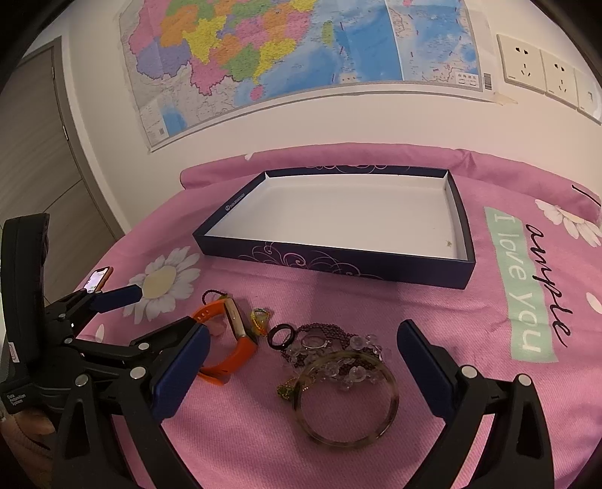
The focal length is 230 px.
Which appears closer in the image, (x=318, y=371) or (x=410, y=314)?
(x=318, y=371)

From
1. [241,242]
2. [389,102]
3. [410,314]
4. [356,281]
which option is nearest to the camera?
[410,314]

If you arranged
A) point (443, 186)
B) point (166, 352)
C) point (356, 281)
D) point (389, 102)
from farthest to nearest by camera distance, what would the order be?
point (389, 102) → point (443, 186) → point (356, 281) → point (166, 352)

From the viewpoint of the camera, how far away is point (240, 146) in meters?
0.474

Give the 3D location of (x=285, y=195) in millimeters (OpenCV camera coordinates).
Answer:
(-26, -100, 343)

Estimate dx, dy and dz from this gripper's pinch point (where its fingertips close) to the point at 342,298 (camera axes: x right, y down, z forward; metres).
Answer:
(0.031, -0.006, 0.054)

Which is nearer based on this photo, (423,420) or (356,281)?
(423,420)

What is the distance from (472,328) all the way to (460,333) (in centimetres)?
1.1

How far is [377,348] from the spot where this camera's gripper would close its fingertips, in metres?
0.052

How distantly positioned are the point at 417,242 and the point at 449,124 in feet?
0.795

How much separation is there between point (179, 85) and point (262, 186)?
0.406 metres

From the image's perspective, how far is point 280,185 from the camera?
0.369 m

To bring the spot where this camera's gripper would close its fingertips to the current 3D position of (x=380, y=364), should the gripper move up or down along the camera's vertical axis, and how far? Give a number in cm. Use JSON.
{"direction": "down", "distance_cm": 2.5}

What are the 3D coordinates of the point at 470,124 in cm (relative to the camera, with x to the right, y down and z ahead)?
(26.9, -21.7, 24.7)

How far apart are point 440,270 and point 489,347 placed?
0.234ft

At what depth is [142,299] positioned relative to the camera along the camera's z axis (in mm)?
236

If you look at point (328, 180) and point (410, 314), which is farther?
point (328, 180)

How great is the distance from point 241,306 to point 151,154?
0.758 meters

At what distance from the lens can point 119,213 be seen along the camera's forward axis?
1.062 metres

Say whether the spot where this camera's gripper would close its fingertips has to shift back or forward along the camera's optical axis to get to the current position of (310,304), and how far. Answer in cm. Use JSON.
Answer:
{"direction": "forward", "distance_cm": 5.7}

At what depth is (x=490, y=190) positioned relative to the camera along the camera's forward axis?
230 millimetres

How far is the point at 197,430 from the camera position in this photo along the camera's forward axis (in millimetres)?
118

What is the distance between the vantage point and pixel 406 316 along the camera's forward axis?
15.6 centimetres

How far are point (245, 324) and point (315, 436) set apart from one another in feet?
0.309

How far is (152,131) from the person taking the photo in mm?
544

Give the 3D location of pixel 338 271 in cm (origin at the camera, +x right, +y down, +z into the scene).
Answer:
(3.1, 1.0, 20.0)

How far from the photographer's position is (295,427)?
11.4 centimetres
